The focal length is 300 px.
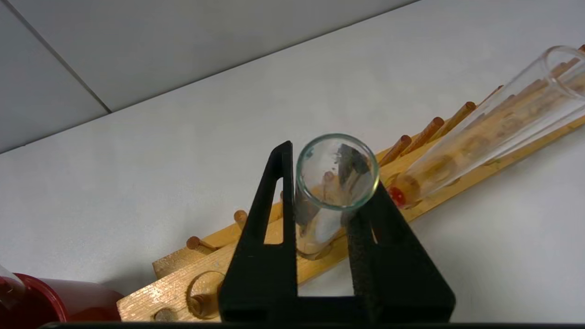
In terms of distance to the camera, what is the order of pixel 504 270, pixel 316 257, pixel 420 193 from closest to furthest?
pixel 316 257
pixel 420 193
pixel 504 270

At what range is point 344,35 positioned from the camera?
33.8 centimetres

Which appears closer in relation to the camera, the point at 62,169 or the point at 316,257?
the point at 316,257

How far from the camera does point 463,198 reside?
0.880 feet

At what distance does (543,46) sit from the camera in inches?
13.45

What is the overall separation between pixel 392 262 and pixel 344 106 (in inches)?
9.48

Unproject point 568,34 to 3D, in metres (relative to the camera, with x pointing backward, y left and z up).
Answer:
(-0.351, -0.324, 0.153)

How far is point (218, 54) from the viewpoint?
0.289m

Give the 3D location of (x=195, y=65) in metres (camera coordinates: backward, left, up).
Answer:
(-0.288, 0.094, 0.096)

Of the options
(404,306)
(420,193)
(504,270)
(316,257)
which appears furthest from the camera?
(504,270)

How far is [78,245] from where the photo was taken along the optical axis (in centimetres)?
23.9

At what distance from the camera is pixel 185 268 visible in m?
0.151

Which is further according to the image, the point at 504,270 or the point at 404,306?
the point at 504,270

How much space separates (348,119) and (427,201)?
0.437ft

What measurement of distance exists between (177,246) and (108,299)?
57mm

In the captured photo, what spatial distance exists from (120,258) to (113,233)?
0.074 feet

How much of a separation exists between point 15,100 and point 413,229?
340mm

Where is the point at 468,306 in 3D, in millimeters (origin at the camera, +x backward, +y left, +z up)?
(-231, -137, -110)

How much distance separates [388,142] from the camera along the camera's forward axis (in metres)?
0.284

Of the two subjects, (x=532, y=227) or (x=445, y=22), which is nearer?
(x=532, y=227)

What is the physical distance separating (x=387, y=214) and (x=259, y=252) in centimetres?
4.0

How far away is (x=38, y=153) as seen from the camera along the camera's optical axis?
0.270m

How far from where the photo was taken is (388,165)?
0.186 m
